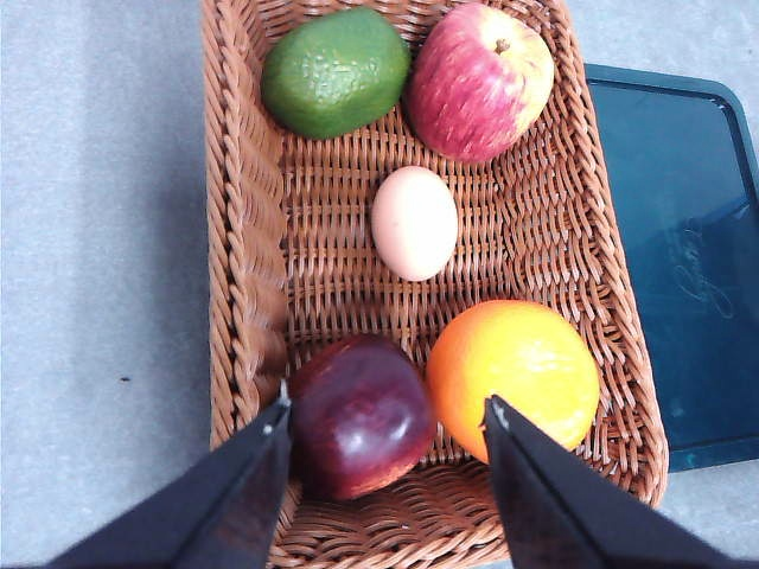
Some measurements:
[request] What's the minimum gripper opening that fits around the tan egg near x=415, y=218? Reply in plain English.
[reply] I'd put it at 0.042 m.
